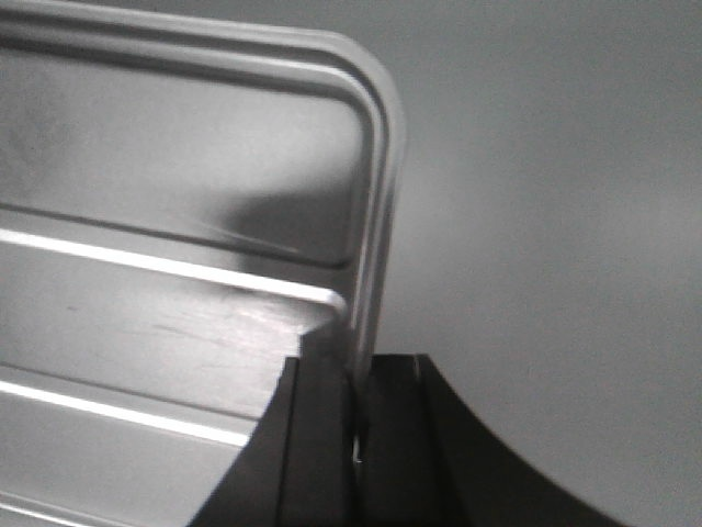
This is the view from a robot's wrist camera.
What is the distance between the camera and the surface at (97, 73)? That's 5.2in.
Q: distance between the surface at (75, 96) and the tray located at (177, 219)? Roughly 1.5in in a straight line.
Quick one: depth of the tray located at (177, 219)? Roughly 5.6in from the viewpoint.
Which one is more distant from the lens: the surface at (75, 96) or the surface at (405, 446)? The surface at (75, 96) is further.
